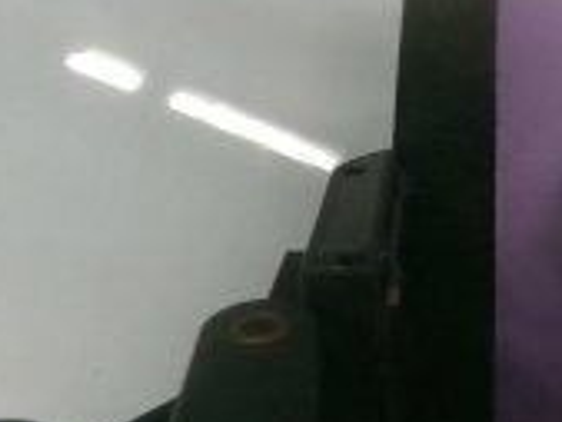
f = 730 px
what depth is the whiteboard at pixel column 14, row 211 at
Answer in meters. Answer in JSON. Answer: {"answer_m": 0.163}
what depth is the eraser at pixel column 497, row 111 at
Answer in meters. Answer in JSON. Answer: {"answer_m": 0.097}
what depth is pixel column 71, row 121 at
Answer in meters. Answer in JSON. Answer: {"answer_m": 0.169}
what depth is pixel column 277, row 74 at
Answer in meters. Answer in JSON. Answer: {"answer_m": 0.167}
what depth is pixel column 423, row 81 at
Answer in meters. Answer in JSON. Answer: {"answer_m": 0.101}
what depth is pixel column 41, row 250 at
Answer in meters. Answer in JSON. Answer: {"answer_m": 0.159}
